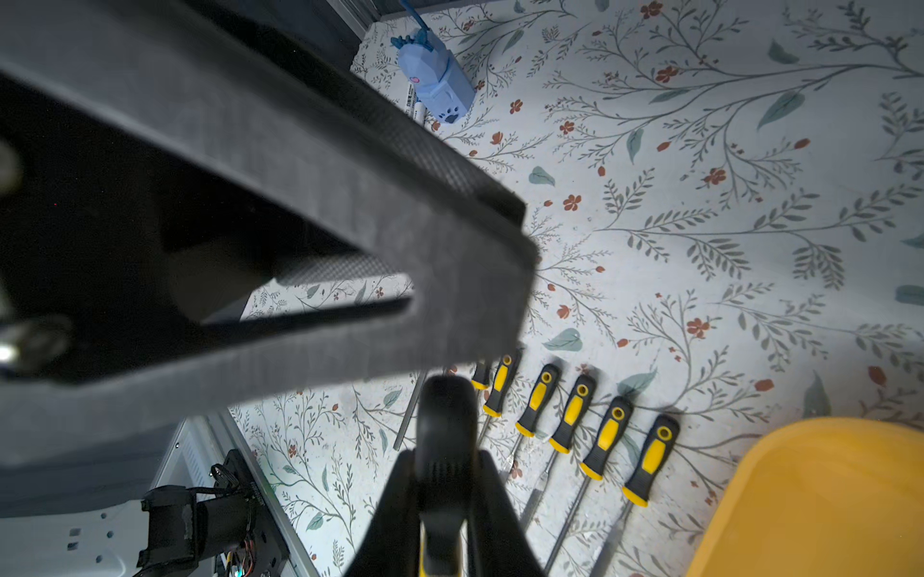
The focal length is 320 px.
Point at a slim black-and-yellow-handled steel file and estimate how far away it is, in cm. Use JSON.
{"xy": [665, 429], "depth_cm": 22.6}
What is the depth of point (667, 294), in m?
0.257
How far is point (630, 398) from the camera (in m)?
0.253
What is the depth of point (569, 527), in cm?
25.3
